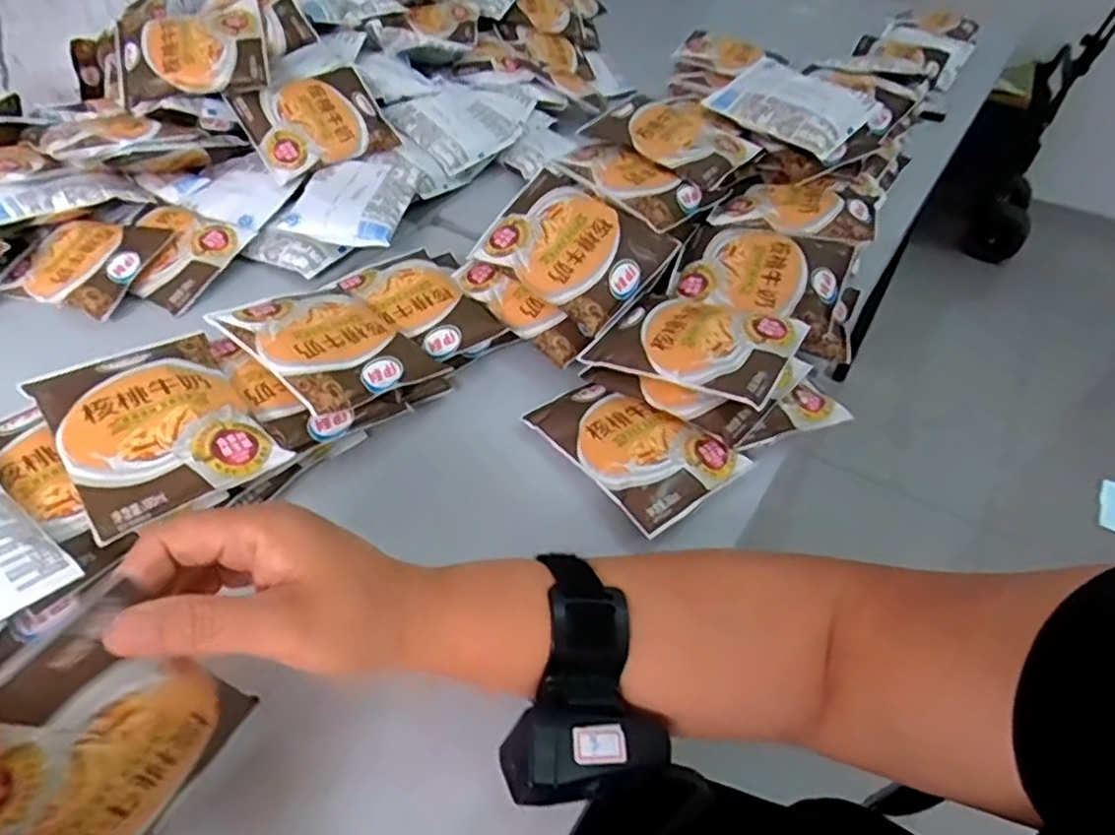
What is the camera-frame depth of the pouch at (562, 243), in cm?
53.6
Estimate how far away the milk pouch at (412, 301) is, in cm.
52.8
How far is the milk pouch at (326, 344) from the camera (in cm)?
46.2
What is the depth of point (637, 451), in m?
0.458
